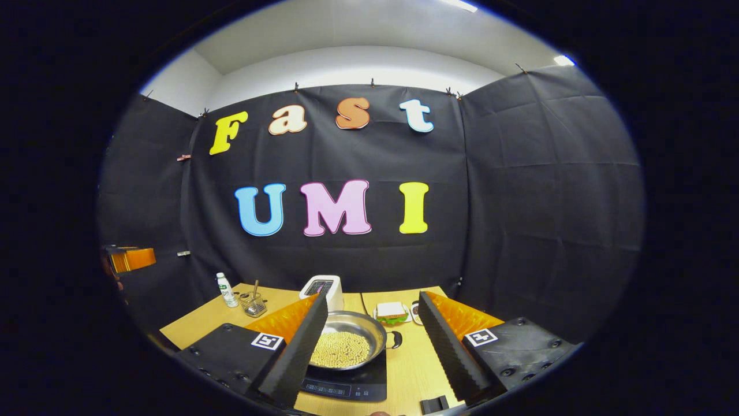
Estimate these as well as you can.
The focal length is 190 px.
What's the camera depth reading for the surface at 463,223, in millimeters? 1046 mm
The stick @ 256,288 and the plated sandwich @ 392,313: distance, in millimeters? 589 mm
Say the depth of the white bottle @ 227,288. Use millimeters. 568 mm
How much extra distance from the camera does the white appliance @ 324,286 have compared with the steel pot @ 346,341, in millimeters? 231 mm
